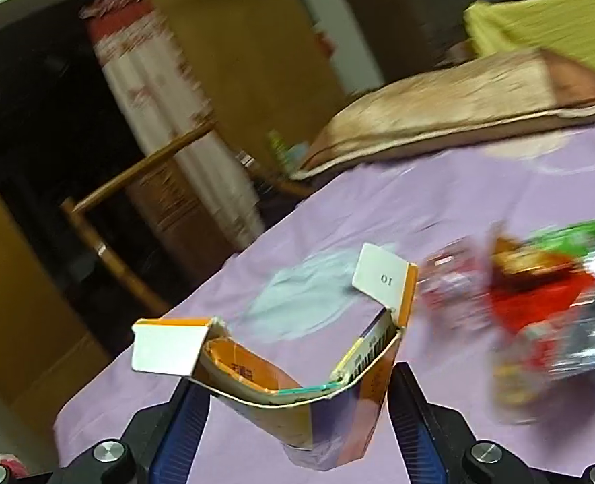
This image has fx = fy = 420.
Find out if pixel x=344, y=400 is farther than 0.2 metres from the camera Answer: No
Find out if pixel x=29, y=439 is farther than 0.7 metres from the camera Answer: Yes
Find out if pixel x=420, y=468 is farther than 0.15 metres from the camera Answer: No
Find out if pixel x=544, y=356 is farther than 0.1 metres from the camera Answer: Yes
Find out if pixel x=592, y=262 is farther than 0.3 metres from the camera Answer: No
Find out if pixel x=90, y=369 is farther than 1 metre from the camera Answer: Yes
